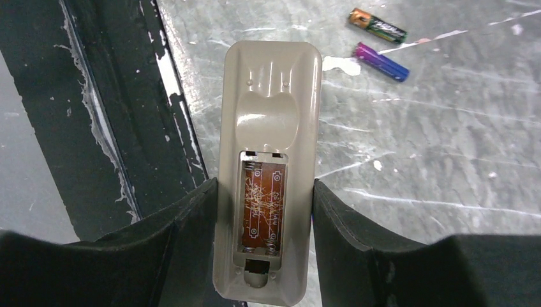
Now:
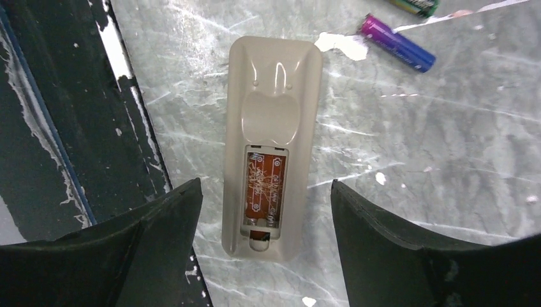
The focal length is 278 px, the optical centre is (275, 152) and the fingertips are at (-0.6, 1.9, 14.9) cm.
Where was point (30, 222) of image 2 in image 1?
[85, 221]
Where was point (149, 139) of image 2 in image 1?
[192, 142]
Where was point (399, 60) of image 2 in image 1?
[383, 74]
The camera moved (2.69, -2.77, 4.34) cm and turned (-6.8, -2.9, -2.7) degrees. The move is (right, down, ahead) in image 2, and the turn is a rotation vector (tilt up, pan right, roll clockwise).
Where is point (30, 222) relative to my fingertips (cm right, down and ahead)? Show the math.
Match in image 1: (85, 221)
Lens distortion: small
Corrected for the turn = (85, 221) rotated by (6.8, 2.9, 2.7) degrees = (106, 177)
Shift in x = 106 − 30 = 76 px
Pixels from centre = 106 − 275 = -169 px
Depth = (focal length × move right − pixels from centre × move ahead) ÷ shift = (278 × 2.69 − (-169) × 4.34) ÷ 76 = (747.82 − (-733.46)) ÷ 76 = 1481.28 ÷ 76 = 19.5 cm
Right of the camera ≈ -17.5 cm
Down from the camera ≈ 5.0 cm
From the fingertips = (right, down, depth) − fingertips = (-17.5, 5.0, 19.5) − (-0.6, 1.9, 14.9) = (-16.9, 3.1, 4.6) cm
If I closed now, would that point be between the fingertips? no
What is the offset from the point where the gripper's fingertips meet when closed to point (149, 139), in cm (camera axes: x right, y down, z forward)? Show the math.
Match in image 1: (192, 142)
Lens distortion: small
Corrected for the turn = (192, 142) rotated by (6.8, 2.9, 2.7) degrees = (208, 105)
Shift in x = 208 − 149 = 59 px
Pixels from centre = 208 − 275 = -67 px
Depth = (focal length × move right − pixels from centre × move ahead) ÷ shift = (278 × 2.69 − (-67) × 4.34) ÷ 59 = (747.82 − (-290.78)) ÷ 59 = 1038.6 ÷ 59 = 17.6 cm
Right of the camera = (x − centre x) × depth ÷ focal length = (149 − 275) × 17.6 ÷ 278 = -8.0 cm
Down from the camera = (y − centre y) × depth ÷ focal length = (139 − 152) × 17.6 ÷ 278 = -0.8 cm
From the fingertips = (right, down, depth) − fingertips = (-8.0, -0.8, 17.6) − (-0.6, 1.9, 14.9) = (-7.4, -2.7, 2.7) cm
If I closed now, would that point be between the fingertips? no
